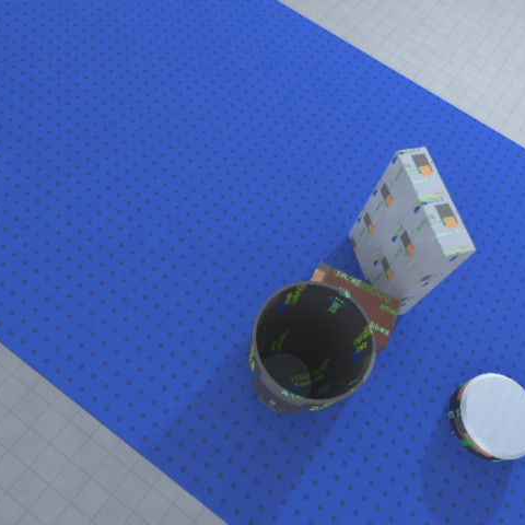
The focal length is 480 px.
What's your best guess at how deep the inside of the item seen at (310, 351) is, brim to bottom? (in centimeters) 15.0
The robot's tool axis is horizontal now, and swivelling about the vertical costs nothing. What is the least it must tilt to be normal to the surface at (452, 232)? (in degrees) 90
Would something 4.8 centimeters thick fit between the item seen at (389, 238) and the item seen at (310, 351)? Yes
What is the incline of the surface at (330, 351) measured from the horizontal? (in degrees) 83
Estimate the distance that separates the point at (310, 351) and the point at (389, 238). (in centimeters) 14.2
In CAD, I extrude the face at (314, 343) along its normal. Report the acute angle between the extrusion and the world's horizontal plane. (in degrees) 9
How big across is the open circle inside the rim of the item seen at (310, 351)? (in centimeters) 9.2
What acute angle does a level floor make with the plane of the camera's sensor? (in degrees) 27
